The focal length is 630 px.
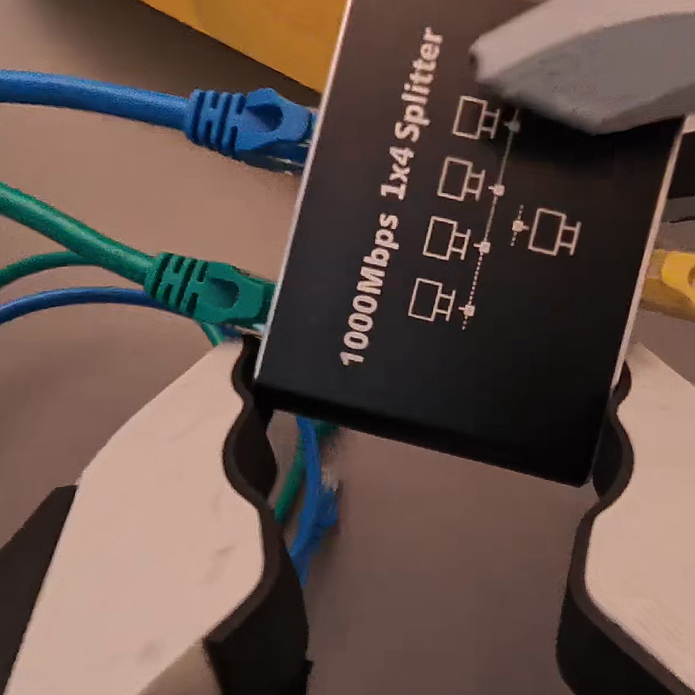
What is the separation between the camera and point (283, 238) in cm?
33.5

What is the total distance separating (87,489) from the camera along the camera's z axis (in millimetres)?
93

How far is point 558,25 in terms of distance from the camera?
0.301 feet

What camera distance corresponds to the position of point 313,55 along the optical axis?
322 mm

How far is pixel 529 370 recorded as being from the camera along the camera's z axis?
4.17 inches

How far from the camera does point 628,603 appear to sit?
6.6 centimetres

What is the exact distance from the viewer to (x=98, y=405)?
0.313m

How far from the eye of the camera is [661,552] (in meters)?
0.071

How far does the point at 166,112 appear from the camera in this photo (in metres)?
0.130
